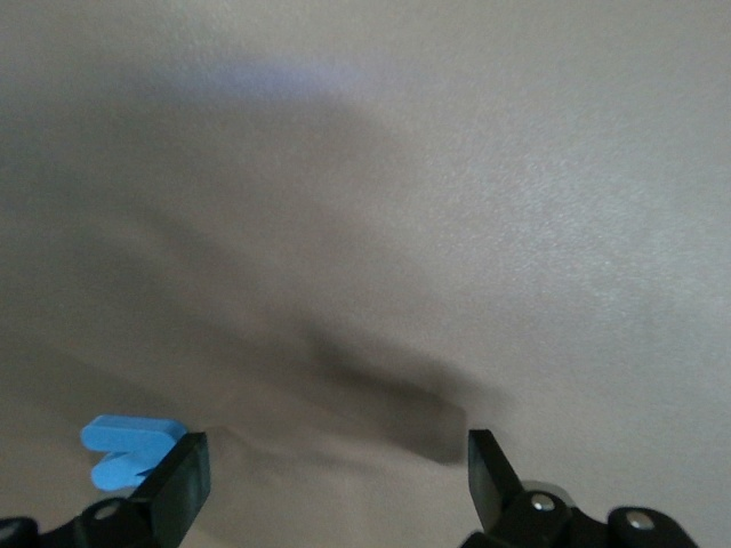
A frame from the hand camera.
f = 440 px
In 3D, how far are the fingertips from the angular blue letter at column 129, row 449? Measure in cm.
7.1
